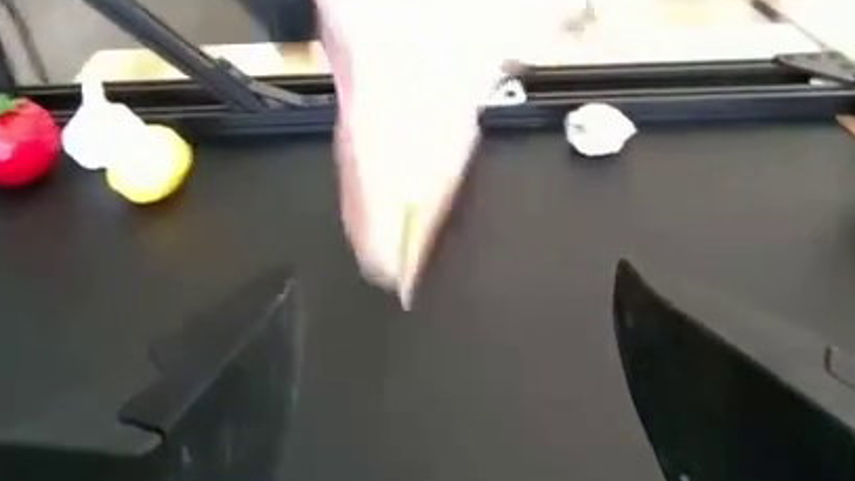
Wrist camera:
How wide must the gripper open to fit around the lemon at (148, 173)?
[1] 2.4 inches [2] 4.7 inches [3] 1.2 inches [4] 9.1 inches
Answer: 1
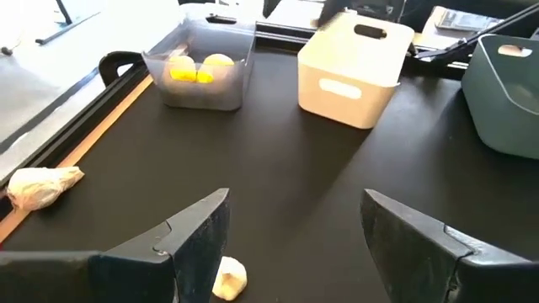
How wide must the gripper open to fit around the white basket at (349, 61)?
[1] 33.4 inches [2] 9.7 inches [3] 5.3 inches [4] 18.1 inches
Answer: 3
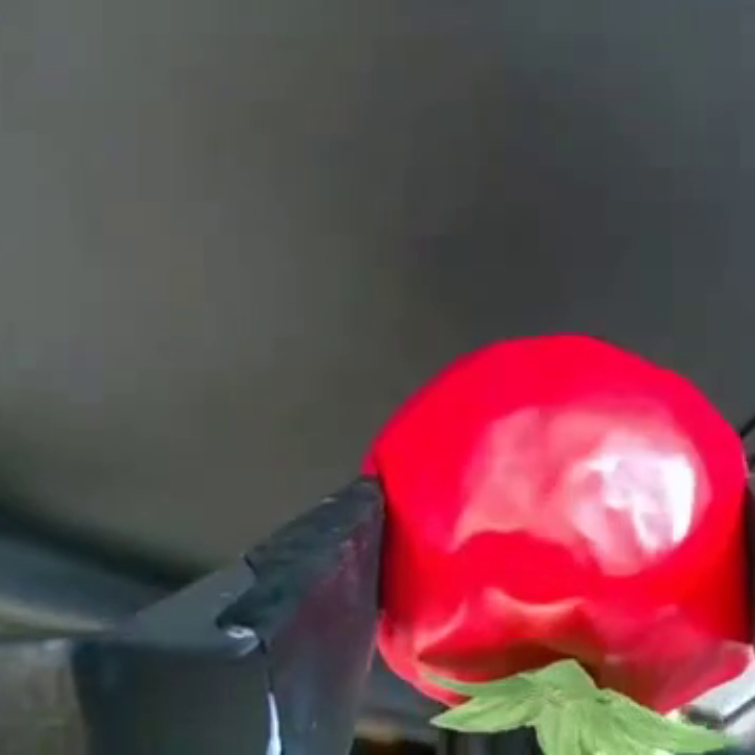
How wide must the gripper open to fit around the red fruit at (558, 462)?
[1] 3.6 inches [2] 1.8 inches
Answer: 2
